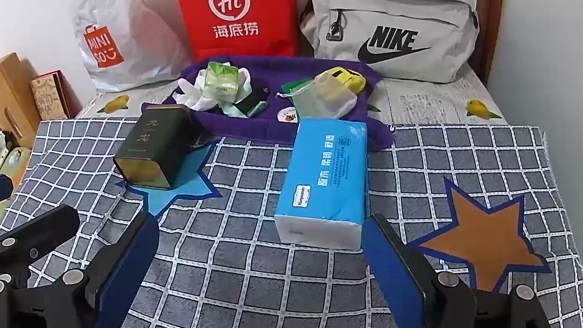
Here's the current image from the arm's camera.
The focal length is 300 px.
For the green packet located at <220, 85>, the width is 5.5 cm.
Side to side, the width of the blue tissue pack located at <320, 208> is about 8.6 cm.
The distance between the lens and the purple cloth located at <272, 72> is 59.1 cm.
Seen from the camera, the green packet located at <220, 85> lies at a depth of 47.7 cm.
